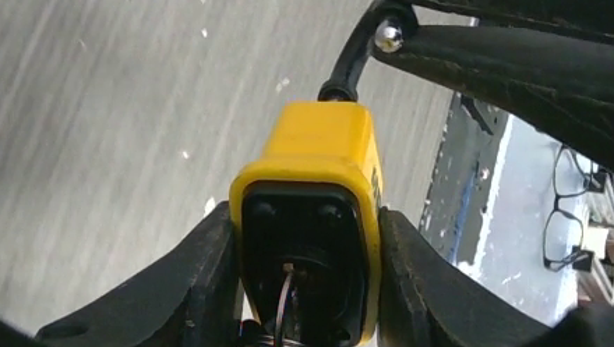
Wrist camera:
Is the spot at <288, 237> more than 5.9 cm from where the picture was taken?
Yes
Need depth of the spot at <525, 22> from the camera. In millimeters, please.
About 119 mm
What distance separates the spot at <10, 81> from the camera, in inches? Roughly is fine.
About 6 in
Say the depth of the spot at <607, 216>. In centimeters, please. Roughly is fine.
About 93 cm
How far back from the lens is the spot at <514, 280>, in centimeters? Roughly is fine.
About 59 cm
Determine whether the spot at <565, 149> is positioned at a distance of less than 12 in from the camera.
No
